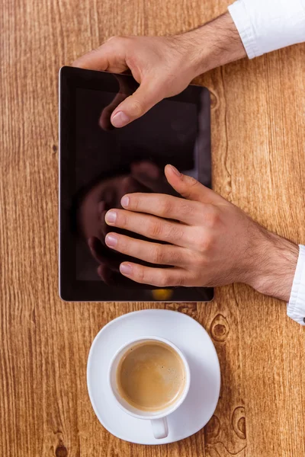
<question>What's the straight distance from the white coffee cup at (143, 414) over to the white saucer at (195, 359)? Give it in mm.</question>
<answer>84 mm</answer>
<question>For this image, determine the depth of the white coffee cup. Give it in mm.</question>
<answer>672 mm</answer>
<question>The surface at (255, 356) — depth? Give it in mm.</question>
<answer>723 mm</answer>
<question>Work out how far the tablet is from the camera's viewpoint. Give it in mm.</question>
<answer>693 mm</answer>
<question>Distance of the surface at (123, 49) relative to the tablet at (119, 174)? Give it in mm.</question>
<answer>135 mm</answer>
